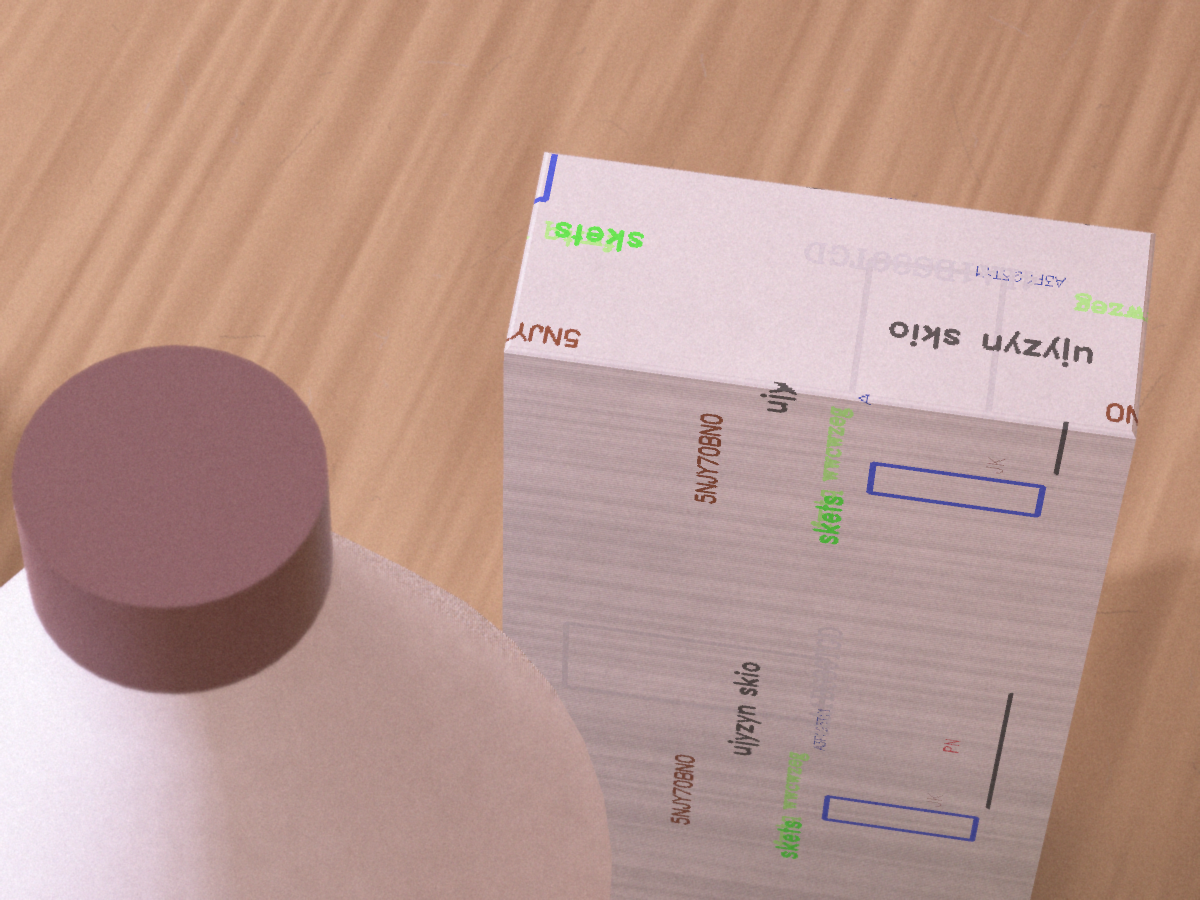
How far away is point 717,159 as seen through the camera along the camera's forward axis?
0.81m

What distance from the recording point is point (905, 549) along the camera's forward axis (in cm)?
61.0

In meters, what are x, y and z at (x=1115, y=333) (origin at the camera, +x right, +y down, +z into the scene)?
(0.073, -0.016, 0.587)

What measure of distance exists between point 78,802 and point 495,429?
1.198ft

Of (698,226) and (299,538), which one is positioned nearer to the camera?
(299,538)

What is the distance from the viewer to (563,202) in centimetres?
59.8

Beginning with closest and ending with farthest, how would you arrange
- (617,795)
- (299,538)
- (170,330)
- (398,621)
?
1. (299,538)
2. (398,621)
3. (617,795)
4. (170,330)

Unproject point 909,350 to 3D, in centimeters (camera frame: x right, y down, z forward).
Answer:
(4.4, -1.4, 58.5)

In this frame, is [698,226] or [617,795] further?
[617,795]

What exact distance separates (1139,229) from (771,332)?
23.3cm

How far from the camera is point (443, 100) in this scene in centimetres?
81.7

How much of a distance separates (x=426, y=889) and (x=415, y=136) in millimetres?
399

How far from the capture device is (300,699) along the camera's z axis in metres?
0.41

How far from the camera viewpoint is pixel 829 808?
67.7cm

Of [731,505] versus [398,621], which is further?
[731,505]

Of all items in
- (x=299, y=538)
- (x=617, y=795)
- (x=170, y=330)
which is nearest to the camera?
(x=299, y=538)

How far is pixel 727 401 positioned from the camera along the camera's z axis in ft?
1.92

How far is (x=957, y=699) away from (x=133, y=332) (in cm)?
21.1

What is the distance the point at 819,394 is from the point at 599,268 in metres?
0.04

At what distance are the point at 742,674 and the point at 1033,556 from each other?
61 millimetres

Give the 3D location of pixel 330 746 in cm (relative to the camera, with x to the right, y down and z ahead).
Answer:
(-2.7, 3.0, 41.4)

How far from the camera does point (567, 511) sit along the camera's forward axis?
615 millimetres

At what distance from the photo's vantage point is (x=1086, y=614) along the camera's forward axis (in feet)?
2.02
